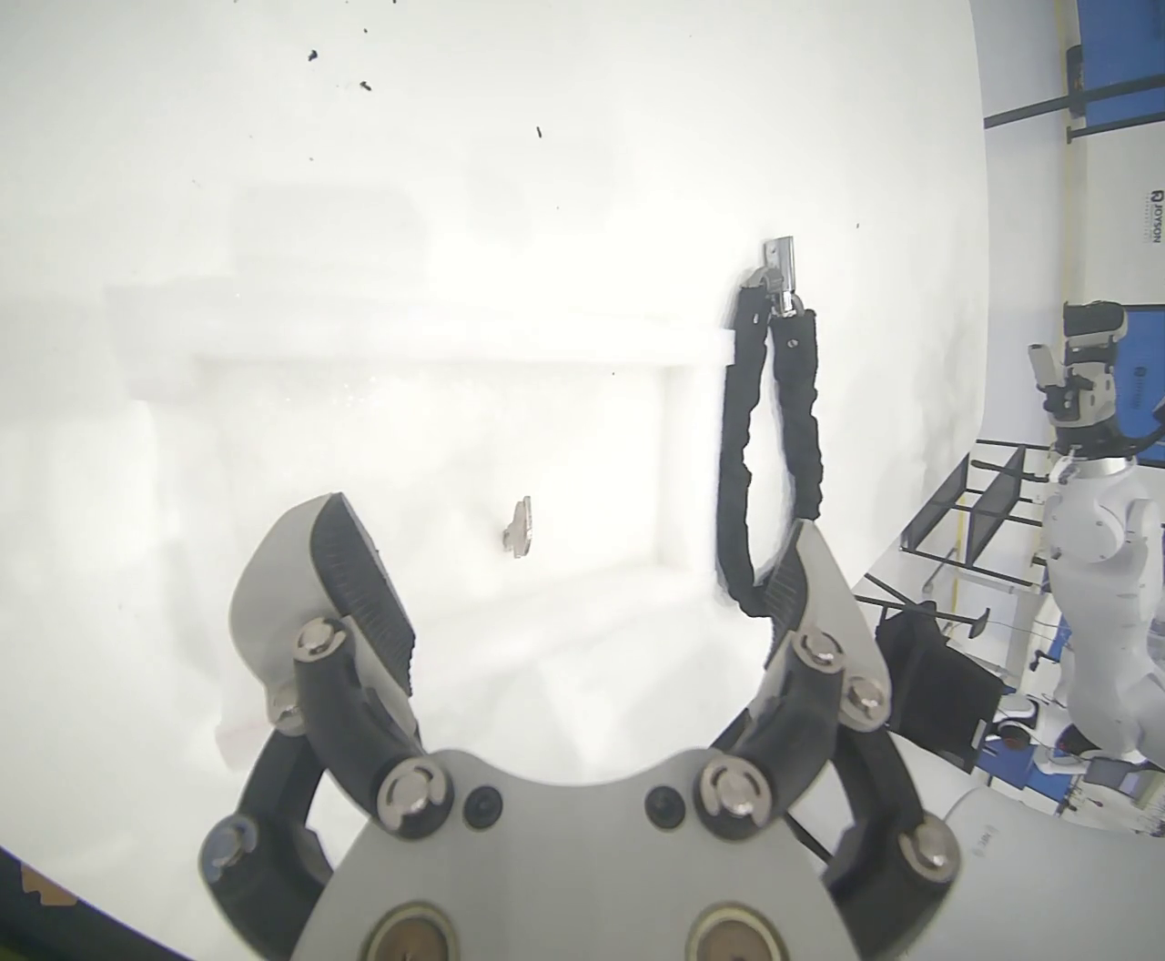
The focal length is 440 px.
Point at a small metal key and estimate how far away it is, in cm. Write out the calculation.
Location: (517, 541)
Edges: (517, 502), (517, 558)
Apparent size = 558 - 502 = 56 px
Real size ≈ 2.8 cm
Depth = focal length * real size / apparent size = 440 * 2.8 / 56 = 22.0 cm
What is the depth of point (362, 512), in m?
0.178
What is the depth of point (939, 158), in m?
0.412
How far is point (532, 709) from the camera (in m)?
0.272
